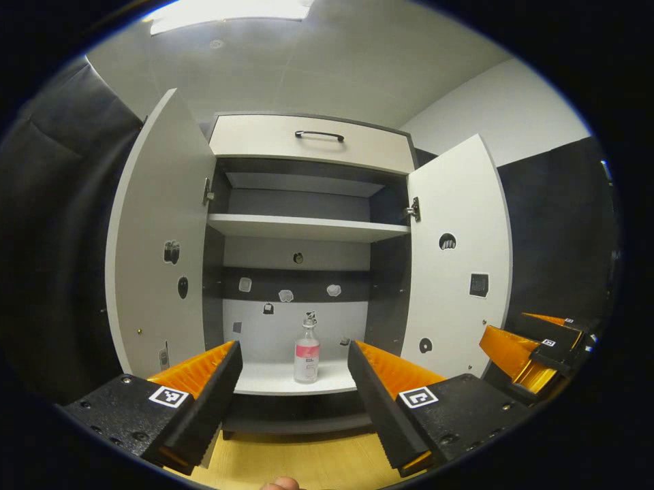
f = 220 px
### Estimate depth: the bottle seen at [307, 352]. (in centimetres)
Around 42.3 centimetres

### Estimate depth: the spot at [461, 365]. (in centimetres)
Around 26.3 centimetres

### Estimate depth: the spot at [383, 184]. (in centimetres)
Around 58.2 centimetres

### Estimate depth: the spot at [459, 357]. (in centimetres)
Around 27.8 centimetres

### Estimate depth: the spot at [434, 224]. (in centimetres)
Around 41.4 centimetres

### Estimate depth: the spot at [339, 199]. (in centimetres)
Around 71.1 centimetres

